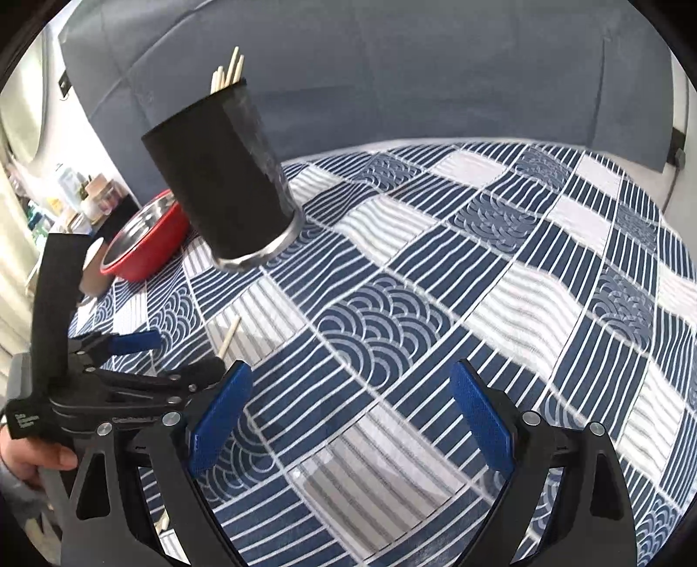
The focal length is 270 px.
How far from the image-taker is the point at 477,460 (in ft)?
0.363

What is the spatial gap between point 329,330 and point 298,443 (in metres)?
0.081

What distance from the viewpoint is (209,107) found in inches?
5.68

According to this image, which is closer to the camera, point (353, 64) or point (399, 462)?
point (399, 462)

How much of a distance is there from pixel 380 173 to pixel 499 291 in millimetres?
206

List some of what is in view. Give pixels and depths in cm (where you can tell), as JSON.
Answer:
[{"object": "blue-grey sofa", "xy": [392, 66], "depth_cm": 25.0}, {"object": "brown paper cup", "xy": [94, 268]}]

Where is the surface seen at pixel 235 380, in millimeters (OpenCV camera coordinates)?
(-45, 36, 96)

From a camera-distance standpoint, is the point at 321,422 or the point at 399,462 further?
the point at 321,422

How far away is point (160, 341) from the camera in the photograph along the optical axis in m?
0.212

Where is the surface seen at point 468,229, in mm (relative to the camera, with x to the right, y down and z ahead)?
(107, -54, 217)

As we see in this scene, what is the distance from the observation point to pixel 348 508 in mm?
111

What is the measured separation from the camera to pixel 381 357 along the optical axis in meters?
0.165

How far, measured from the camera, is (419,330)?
17.0cm

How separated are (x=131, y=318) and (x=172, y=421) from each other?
29.4 centimetres

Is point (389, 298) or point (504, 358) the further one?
point (389, 298)

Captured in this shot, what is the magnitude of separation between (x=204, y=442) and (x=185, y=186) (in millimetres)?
201

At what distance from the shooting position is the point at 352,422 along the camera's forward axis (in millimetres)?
143

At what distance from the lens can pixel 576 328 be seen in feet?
0.445
